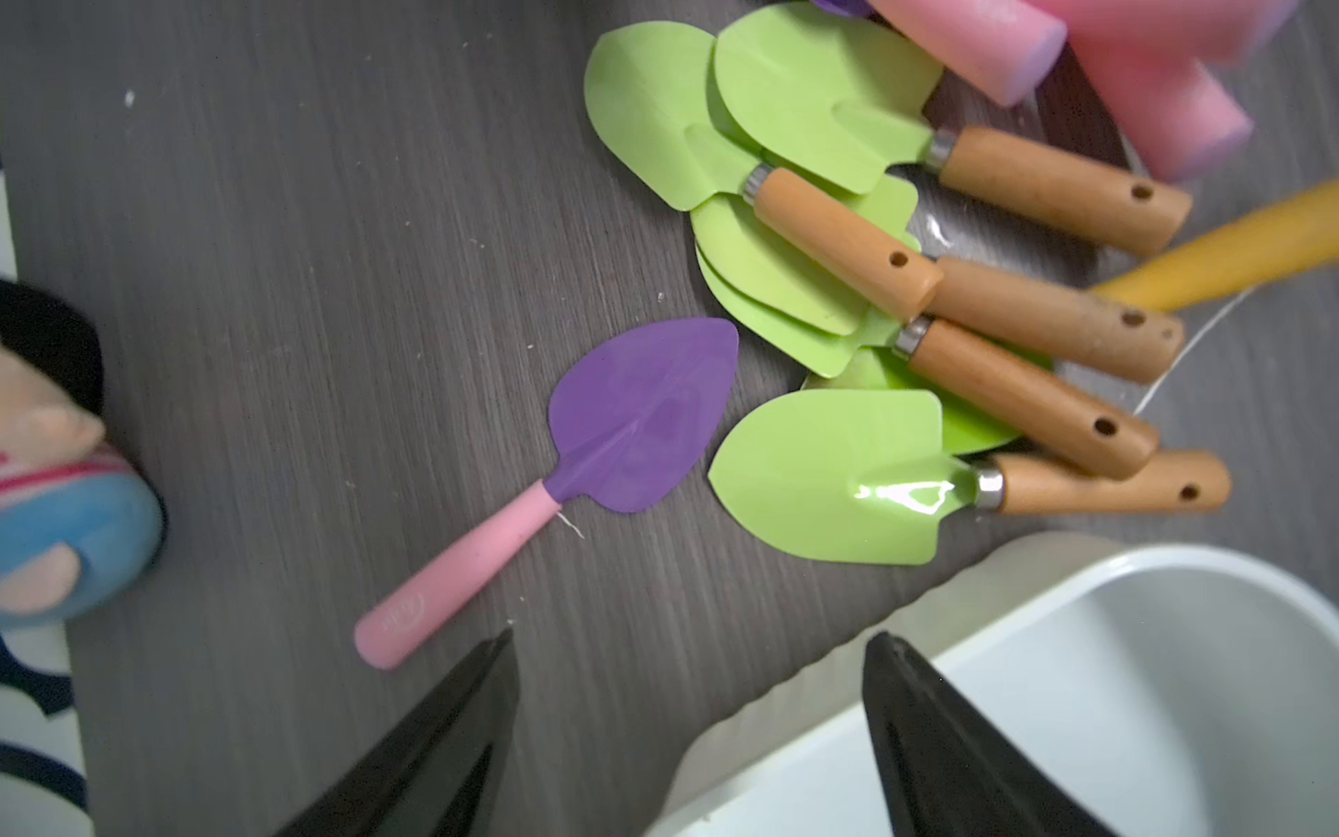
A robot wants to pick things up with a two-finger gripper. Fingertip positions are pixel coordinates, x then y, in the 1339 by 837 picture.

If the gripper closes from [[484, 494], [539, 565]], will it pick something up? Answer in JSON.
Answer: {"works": true}

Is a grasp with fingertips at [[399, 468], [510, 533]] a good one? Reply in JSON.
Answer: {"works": false, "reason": "finger_hits_object"}

